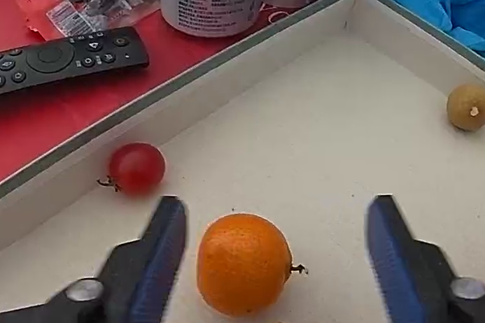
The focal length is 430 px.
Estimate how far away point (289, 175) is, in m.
0.191
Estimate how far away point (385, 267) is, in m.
0.094
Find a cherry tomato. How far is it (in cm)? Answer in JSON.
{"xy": [136, 168], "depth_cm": 16.2}
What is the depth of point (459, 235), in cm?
18.0
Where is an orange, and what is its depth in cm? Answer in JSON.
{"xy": [244, 260], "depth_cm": 12.4}
